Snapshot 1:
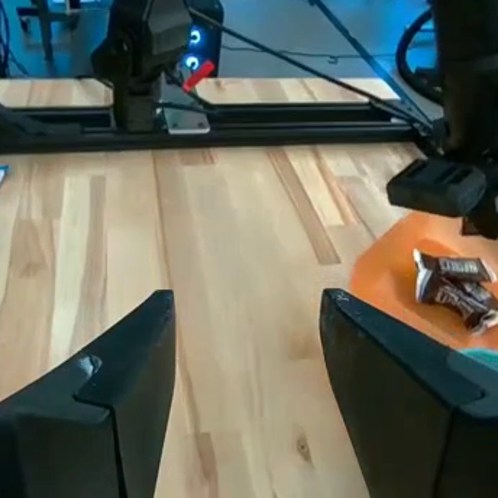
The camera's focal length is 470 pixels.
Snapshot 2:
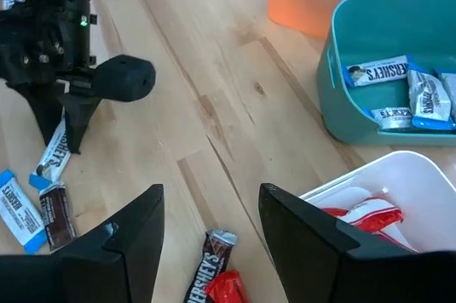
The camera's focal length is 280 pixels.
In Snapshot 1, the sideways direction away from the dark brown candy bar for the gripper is left.
